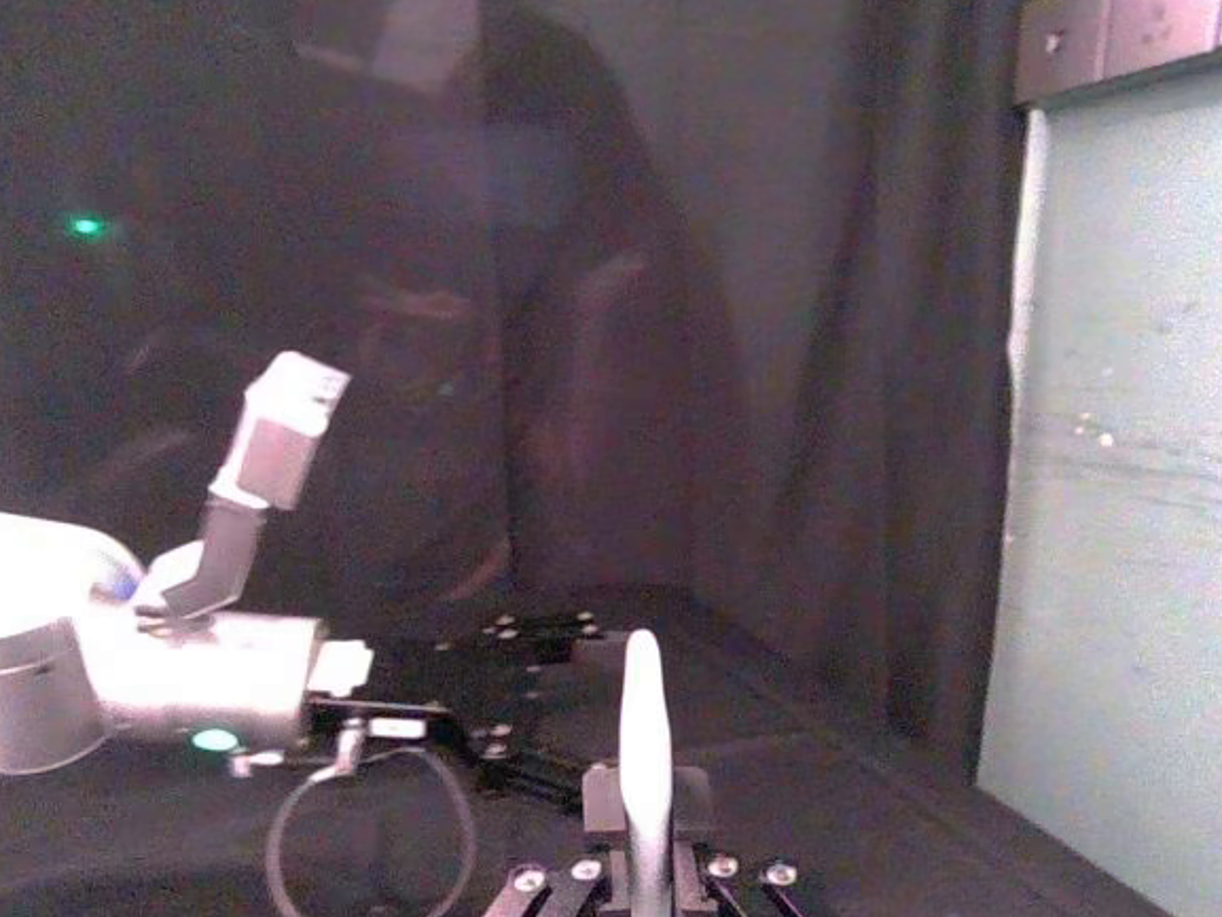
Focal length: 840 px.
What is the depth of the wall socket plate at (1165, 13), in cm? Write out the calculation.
True size: about 7.9 cm
Edge pixels: (1112, 25), (1218, 25)
Apparent size = 1218 - 1112 = 106 px
Distance = focal length * true size / apparent size = 840 * 7.9 / 106 = 62.6 cm
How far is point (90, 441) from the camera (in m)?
0.737
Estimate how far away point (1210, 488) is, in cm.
66.0
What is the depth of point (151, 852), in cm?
43.0
